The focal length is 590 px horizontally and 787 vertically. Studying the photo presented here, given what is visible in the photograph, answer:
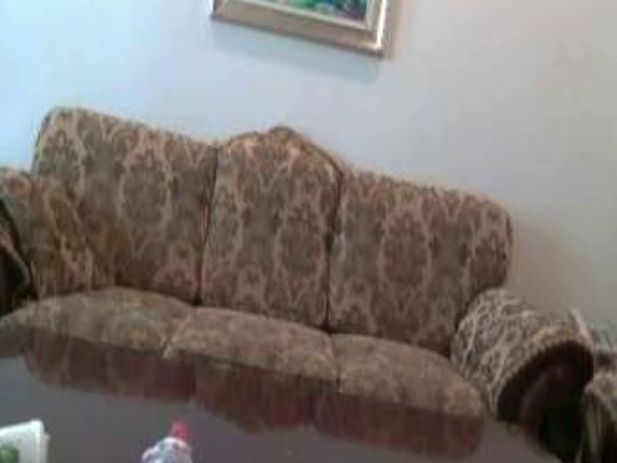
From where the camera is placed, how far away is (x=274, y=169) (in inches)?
98.19

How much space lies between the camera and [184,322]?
2.086m

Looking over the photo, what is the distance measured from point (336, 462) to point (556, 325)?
1078mm

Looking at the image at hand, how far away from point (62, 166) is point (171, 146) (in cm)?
44.0

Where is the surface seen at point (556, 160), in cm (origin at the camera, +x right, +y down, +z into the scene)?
(115.8, -24.5, 277.6)

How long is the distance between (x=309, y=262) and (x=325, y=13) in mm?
879

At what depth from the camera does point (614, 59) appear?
276.8 centimetres

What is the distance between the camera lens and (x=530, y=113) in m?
2.767

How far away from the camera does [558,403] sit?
1.899 meters

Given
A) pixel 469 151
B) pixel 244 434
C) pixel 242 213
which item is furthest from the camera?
pixel 469 151

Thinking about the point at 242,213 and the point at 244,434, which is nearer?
the point at 244,434

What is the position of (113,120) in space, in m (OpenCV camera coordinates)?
(-0.813, -0.343, 2.494)

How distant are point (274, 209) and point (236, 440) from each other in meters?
1.393

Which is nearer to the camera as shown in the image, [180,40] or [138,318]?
[138,318]

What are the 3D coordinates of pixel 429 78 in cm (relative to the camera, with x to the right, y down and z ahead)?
(55.4, -52.0, 275.3)

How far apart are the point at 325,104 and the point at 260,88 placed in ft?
0.994

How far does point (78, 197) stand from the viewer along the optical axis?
2.399m

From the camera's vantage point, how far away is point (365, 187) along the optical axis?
250.1 cm

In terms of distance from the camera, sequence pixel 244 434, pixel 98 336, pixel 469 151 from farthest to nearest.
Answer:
1. pixel 469 151
2. pixel 98 336
3. pixel 244 434

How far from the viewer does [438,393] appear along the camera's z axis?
189.7 centimetres

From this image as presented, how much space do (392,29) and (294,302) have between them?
1.055 meters

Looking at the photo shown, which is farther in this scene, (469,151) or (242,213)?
(469,151)

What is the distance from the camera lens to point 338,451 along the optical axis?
3.833 feet
